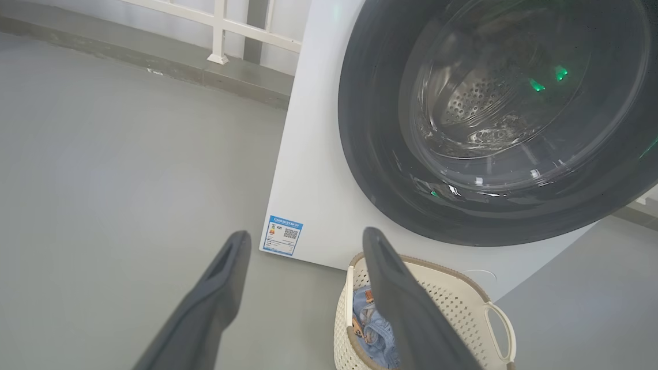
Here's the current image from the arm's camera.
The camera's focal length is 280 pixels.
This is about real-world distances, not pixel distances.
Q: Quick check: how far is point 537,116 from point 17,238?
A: 0.907 metres
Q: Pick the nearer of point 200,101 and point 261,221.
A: Point 261,221
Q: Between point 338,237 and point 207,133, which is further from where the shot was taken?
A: Point 207,133
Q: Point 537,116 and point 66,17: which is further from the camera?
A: Point 66,17
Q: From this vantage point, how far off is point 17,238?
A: 0.463 metres
